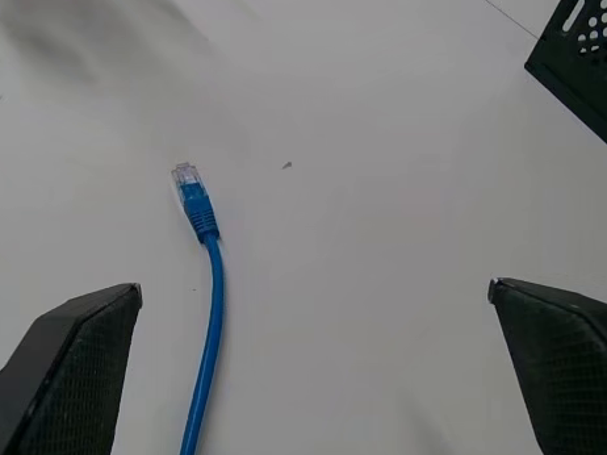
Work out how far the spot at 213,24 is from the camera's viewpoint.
32.6 centimetres or so.
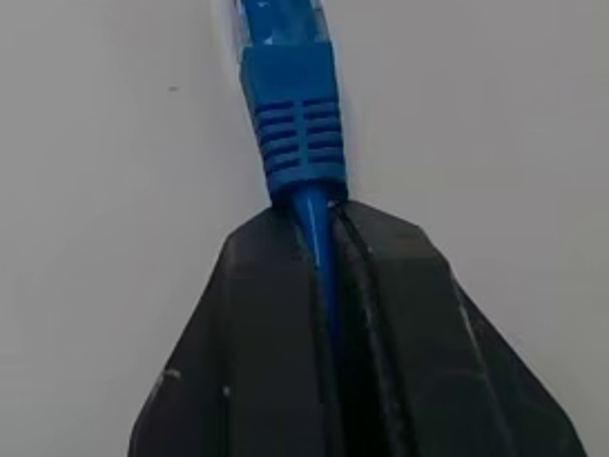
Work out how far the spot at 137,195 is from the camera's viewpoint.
10.8 centimetres or so.
